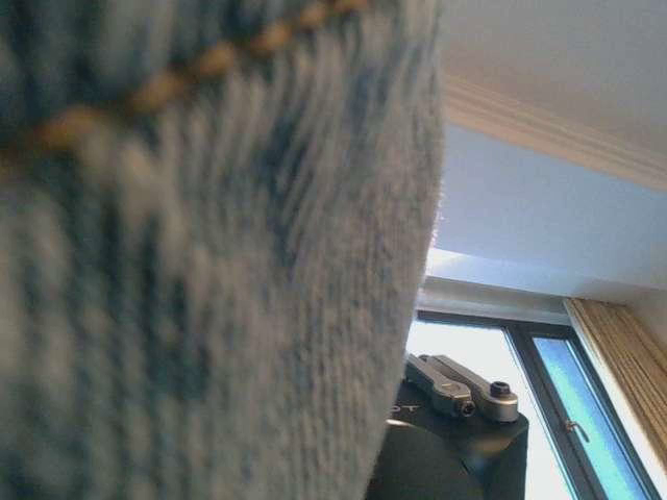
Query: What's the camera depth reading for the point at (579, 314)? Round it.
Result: approx. 242 centimetres
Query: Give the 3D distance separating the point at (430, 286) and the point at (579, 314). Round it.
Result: approx. 100 centimetres
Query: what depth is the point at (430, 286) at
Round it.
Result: approx. 219 centimetres
